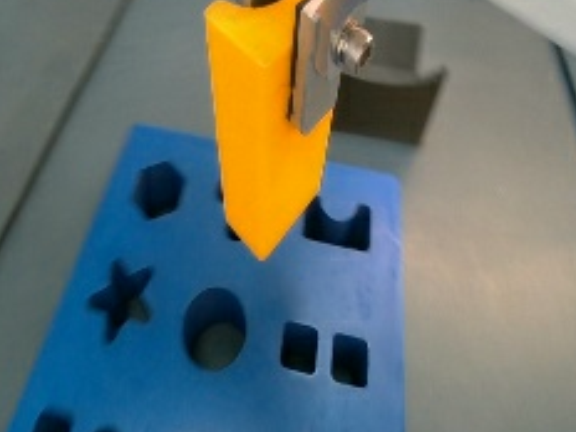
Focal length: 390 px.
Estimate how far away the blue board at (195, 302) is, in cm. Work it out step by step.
Real size ~ 22.8 cm
Endpoints: (63, 302), (400, 302)
Size in pixels = 400 - 63 = 337 px
Distance from the camera = focal length * real size / size in pixels = 390 * 22.8 / 337 = 26.4 cm
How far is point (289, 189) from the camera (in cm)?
17.6
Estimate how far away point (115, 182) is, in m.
0.31
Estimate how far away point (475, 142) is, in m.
0.39
